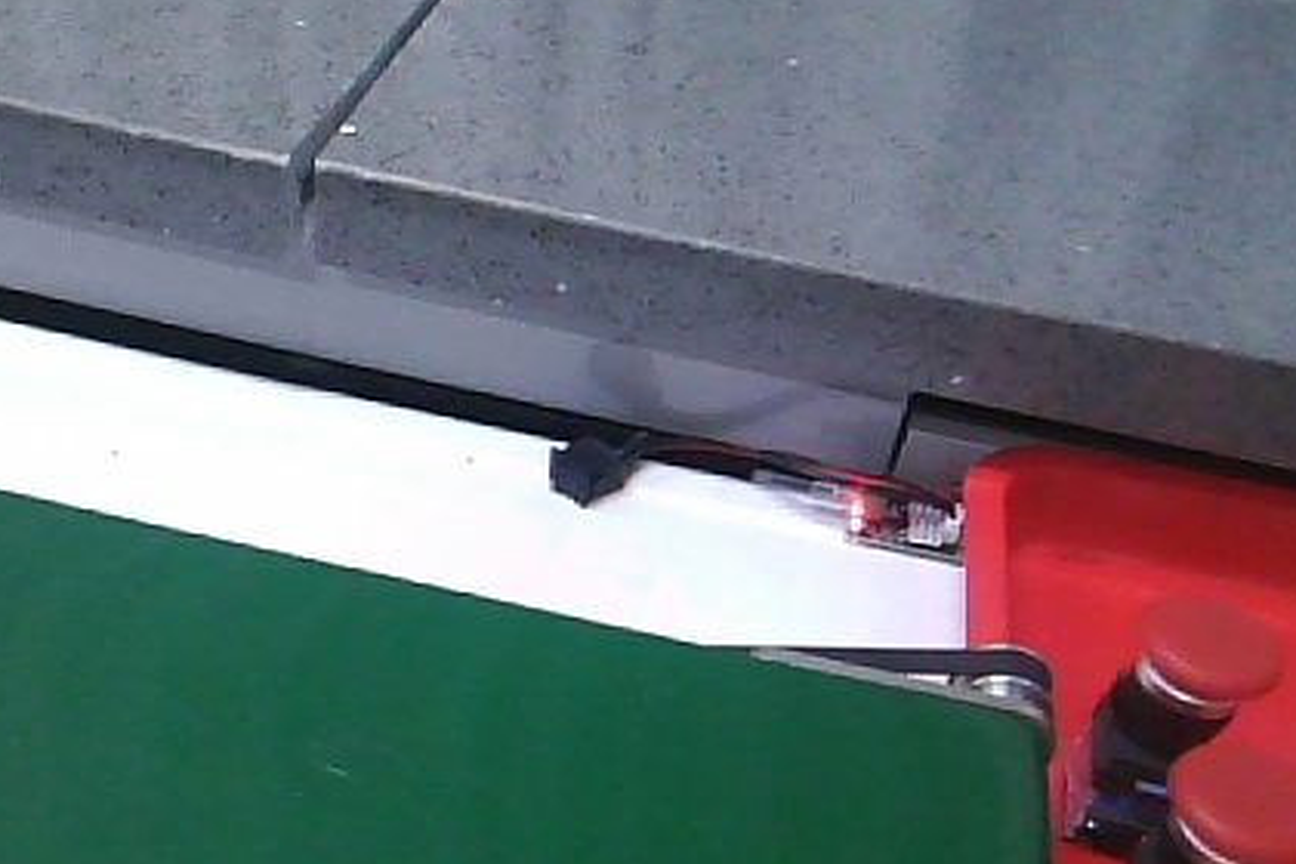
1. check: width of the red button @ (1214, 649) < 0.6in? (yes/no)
no
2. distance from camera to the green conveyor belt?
around 13.9in
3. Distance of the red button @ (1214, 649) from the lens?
around 16.0in
